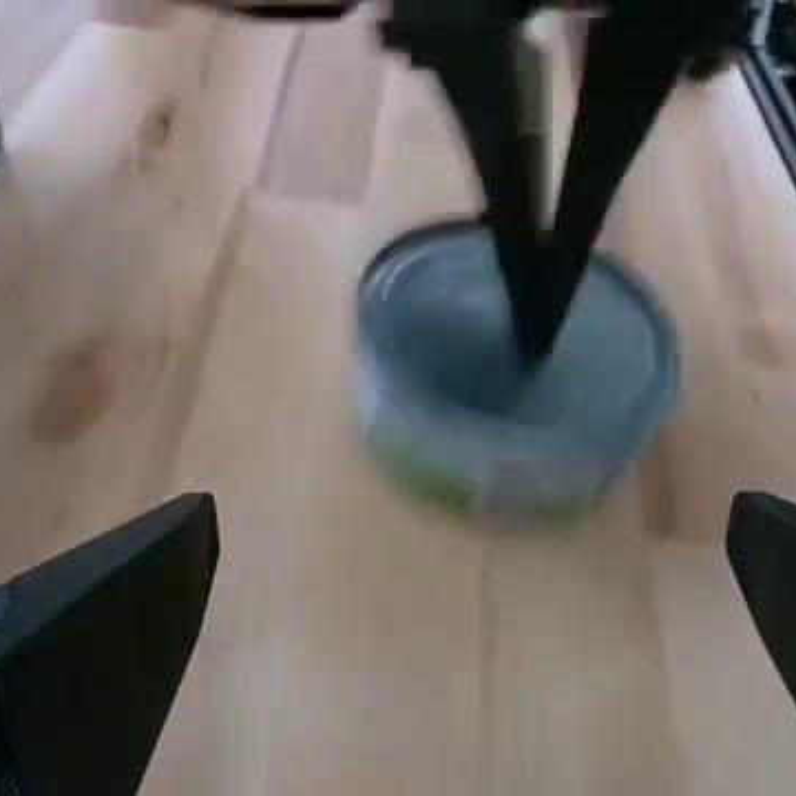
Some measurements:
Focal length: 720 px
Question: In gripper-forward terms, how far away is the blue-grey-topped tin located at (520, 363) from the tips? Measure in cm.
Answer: Approx. 7.7 cm

